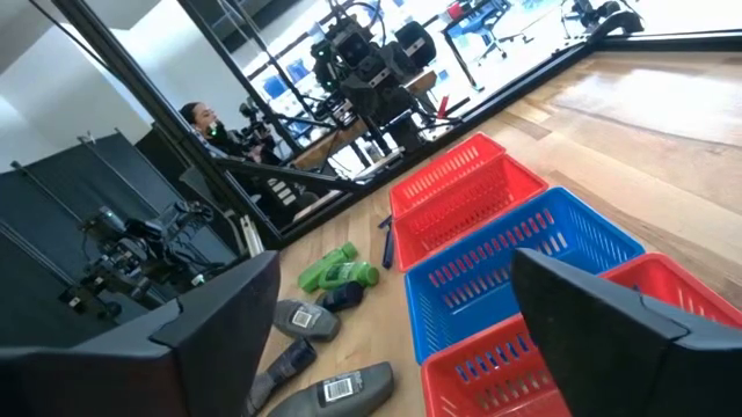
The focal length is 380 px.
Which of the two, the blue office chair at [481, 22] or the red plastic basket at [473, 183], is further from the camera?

Seen from the camera, of the blue office chair at [481, 22] and the red plastic basket at [473, 183] the further one is the blue office chair.

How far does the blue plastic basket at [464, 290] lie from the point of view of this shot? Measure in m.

The camera depth at the blue plastic basket at [464, 290] is 0.342 meters.

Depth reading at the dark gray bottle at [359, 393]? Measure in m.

In camera coordinates, the dark gray bottle at [359, 393] has a depth of 0.305 meters.

